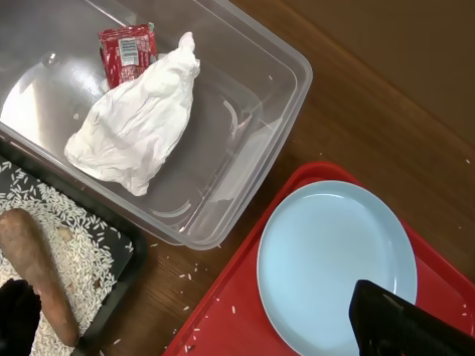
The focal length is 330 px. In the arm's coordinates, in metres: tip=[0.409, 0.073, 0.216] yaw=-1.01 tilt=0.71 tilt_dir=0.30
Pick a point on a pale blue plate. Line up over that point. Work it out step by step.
Pale blue plate: at (335, 267)
Spot straight below the gripper: (142, 268)
Offset right in the picture ≈ 0.205 m
Offset up in the picture ≈ 0.001 m
Picture right, in the arm's axes = (cos(yaw), sin(yaw)) = (cos(-1.01), sin(-1.01)) = (0.532, -0.847)
Picture up, in the arm's axes = (-sin(yaw), cos(yaw)) = (0.847, 0.532)
Move = offset right × picture right + offset up × picture up = 0.205 × (0.532, -0.847) + 0.001 × (0.847, 0.532) = (0.110, -0.173) m
Goal = tip + move = (0.409, 0.073) + (0.110, -0.173) = (0.519, -0.100) m
Distance to move = √(0.110² + (-0.173)²) = 0.205 m
Lined up already (within 0.02 m)? 0.205 ≥ 0.02, so no
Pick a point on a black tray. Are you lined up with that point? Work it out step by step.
Black tray: at (124, 250)
Spot straight below the gripper: (142, 268)
Offset right in the picture ≈ -0.017 m
Offset up in the picture ≈ 0.016 m
Picture right, in the arm's axes = (cos(yaw), sin(yaw)) = (cos(-1.01), sin(-1.01)) = (0.532, -0.847)
Picture up, in the arm's axes = (-sin(yaw), cos(yaw)) = (0.847, 0.532)
Move = offset right × picture right + offset up × picture up = -0.017 × (0.532, -0.847) + 0.016 × (0.847, 0.532) = (0.005, 0.023) m
Goal = tip + move = (0.409, 0.073) + (0.005, 0.023) = (0.414, 0.096) m
Distance to move = √(0.005² + 0.023²) = 0.024 m
Lined up (within 0.02 m)? 0.024 ≥ 0.02, so no
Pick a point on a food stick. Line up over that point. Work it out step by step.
Food stick: at (33, 267)
Spot straight below the gripper: (142, 268)
Offset right in the picture ≈ -0.090 m
Offset up in the picture ≈ 0.002 m
Picture right, in the arm's axes = (cos(yaw), sin(yaw)) = (cos(-1.01), sin(-1.01)) = (0.532, -0.847)
Picture up, in the arm's axes = (-sin(yaw), cos(yaw)) = (0.847, 0.532)
Move = offset right × picture right + offset up × picture up = -0.090 × (0.532, -0.847) + 0.002 × (0.847, 0.532) = (-0.046, 0.077) m
Goal = tip + move = (0.409, 0.073) + (-0.046, 0.077) = (0.363, 0.150) m
Distance to move = √((-0.046)² + 0.077²) = 0.090 m
Lined up already (within 0.02 m)? 0.090 ≥ 0.02, so no
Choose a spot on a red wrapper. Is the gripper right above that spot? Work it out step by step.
Red wrapper: at (127, 45)
Spot straight below the gripper: (142, 268)
Offset right in the picture ≈ -0.026 m
Offset up in the picture ≈ 0.211 m
Picture right, in the arm's axes = (cos(yaw), sin(yaw)) = (cos(-1.01), sin(-1.01)) = (0.532, -0.847)
Picture up, in the arm's axes = (-sin(yaw), cos(yaw)) = (0.847, 0.532)
Move = offset right × picture right + offset up × picture up = -0.026 × (0.532, -0.847) + 0.211 × (0.847, 0.532) = (0.165, 0.134) m
Goal = tip + move = (0.409, 0.073) + (0.165, 0.134) = (0.574, 0.207) m
Distance to move = √(0.165² + 0.134²) = 0.213 m
Lined up (within 0.02 m)? 0.213 ≥ 0.02, so no
